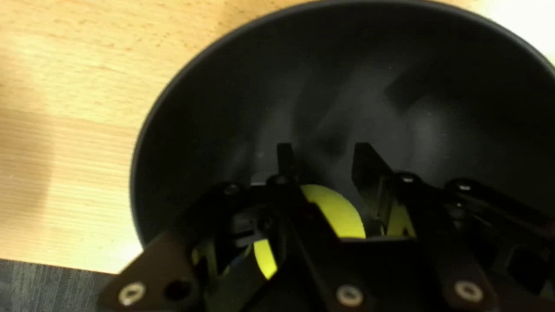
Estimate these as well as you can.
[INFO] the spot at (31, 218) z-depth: 22 centimeters
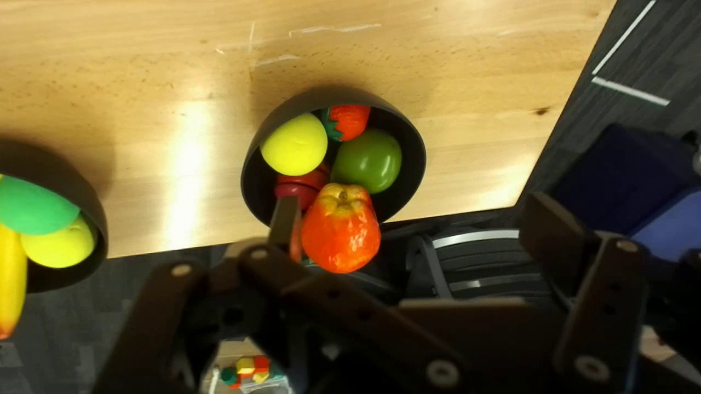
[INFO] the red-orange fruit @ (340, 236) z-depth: 35 centimeters
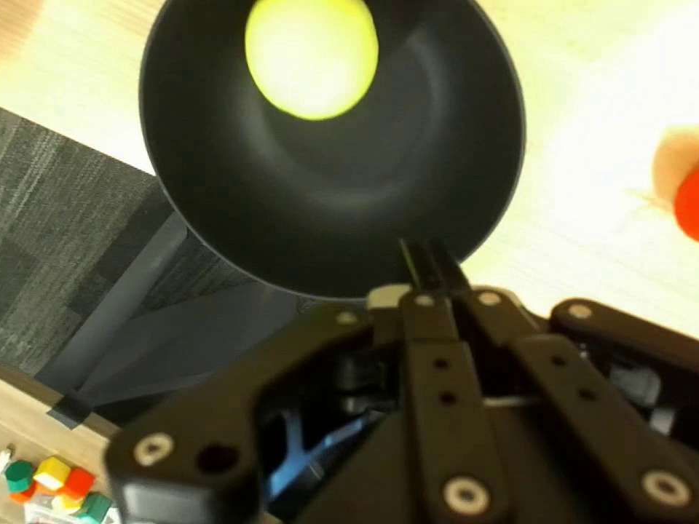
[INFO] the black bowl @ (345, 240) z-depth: 30 centimeters
